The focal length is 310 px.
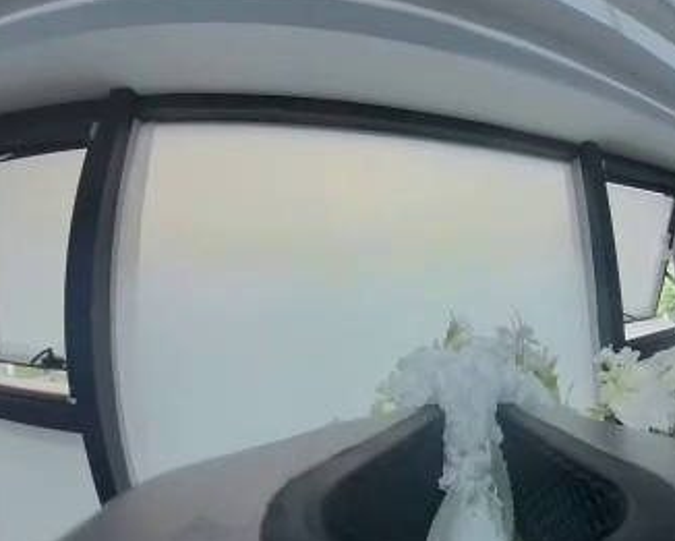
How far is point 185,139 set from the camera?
92.1 centimetres

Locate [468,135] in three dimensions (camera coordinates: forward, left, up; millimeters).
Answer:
(903, -403, 447)

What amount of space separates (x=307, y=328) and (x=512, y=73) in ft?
2.90

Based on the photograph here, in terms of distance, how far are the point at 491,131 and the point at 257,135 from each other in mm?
744

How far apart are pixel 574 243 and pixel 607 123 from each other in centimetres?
47.9

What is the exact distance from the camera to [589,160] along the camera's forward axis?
2.951ft

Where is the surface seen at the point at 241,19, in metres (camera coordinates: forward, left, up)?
(0.600, 0.249, 0.523)

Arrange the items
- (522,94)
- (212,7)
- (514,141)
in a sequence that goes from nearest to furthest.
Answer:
(212,7)
(522,94)
(514,141)

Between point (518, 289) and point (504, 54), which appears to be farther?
point (518, 289)

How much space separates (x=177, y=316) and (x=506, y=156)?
1.16 metres

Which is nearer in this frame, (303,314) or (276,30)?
(276,30)

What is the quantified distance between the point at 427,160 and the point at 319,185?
349mm

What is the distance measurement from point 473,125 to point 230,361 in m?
1.01

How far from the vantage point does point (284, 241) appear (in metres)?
0.91

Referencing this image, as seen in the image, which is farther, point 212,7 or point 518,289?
point 518,289

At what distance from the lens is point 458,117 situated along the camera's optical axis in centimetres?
88.2

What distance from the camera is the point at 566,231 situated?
0.95m

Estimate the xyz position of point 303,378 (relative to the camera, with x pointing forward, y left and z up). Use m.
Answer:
(0.873, 0.101, -0.290)

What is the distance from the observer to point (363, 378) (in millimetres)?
876

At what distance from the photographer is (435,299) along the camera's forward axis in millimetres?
904

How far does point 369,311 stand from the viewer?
0.89 meters

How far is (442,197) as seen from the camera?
936mm

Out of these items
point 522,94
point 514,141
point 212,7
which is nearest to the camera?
point 212,7
